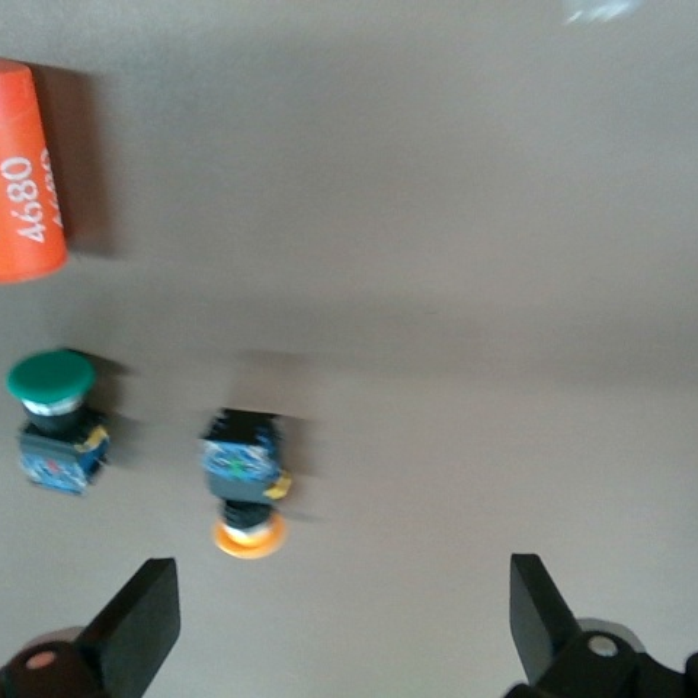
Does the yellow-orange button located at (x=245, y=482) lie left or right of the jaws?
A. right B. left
B

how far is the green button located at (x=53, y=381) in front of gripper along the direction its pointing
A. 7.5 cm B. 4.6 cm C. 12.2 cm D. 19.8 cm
C

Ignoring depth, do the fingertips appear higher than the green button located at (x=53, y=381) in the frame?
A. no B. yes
A

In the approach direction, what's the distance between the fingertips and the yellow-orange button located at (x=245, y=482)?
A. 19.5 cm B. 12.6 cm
B

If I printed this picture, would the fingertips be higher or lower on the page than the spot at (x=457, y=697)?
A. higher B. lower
A

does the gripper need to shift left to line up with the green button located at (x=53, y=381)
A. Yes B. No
A

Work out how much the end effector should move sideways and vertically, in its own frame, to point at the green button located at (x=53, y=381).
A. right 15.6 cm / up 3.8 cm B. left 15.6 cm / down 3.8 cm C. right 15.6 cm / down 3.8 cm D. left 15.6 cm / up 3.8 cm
D

